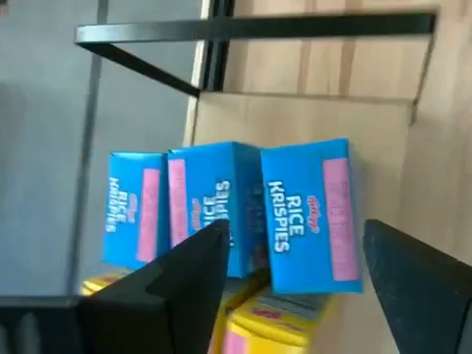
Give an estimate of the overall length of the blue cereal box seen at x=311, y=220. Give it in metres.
0.067
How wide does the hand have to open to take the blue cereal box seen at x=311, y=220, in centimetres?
4.0
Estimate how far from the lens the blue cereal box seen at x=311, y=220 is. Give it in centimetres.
14.4
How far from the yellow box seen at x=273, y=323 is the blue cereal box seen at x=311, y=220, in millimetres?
55
